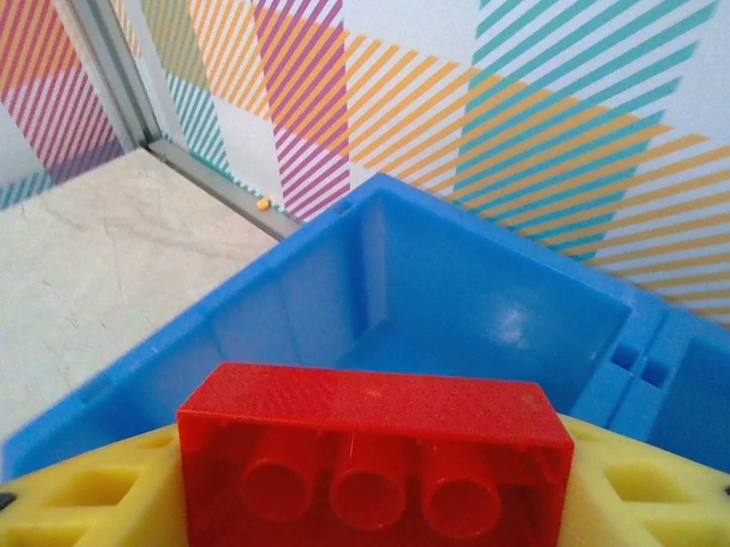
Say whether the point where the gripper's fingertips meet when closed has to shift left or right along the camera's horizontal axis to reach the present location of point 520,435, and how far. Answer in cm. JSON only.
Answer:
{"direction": "right", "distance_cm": 2.4}

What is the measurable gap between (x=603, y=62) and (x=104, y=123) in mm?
539

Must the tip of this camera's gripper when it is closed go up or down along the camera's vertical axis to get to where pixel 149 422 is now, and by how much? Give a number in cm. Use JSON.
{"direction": "down", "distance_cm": 2.6}

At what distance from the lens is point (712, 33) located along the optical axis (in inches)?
5.93

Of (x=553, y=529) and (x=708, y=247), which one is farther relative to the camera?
(x=708, y=247)

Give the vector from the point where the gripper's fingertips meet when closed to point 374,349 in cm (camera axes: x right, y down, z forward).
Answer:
(0.8, 1.3, 20.1)

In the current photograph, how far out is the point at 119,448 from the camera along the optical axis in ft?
0.25

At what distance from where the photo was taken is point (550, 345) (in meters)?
0.21

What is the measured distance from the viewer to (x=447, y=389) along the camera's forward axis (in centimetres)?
8.3

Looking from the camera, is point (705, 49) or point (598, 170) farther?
point (598, 170)

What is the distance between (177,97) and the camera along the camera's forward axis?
1.512ft

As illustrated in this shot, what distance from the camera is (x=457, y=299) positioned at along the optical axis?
0.24 m

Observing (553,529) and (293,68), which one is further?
(293,68)

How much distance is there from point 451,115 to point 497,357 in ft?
0.44

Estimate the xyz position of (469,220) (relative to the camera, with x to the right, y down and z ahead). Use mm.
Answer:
(53, -27, 217)

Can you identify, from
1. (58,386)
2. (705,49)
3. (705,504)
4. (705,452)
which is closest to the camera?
(705,504)

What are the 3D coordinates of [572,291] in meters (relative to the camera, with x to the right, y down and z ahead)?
(0.090, 0.007, 0.188)

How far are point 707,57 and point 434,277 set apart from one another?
14.3cm

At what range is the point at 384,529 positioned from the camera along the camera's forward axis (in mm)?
73

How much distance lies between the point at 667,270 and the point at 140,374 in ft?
0.76

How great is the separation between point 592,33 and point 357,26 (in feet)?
0.42

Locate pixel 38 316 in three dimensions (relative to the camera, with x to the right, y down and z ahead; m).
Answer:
(-0.242, 0.031, 0.335)

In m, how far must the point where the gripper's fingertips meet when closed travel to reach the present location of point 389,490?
0.02

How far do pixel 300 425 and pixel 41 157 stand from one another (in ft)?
1.87

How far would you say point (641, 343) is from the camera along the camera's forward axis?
16.7cm

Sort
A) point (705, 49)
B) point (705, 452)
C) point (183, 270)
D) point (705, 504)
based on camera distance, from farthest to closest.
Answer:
1. point (183, 270)
2. point (705, 452)
3. point (705, 49)
4. point (705, 504)

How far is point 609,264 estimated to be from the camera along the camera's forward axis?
0.737 ft
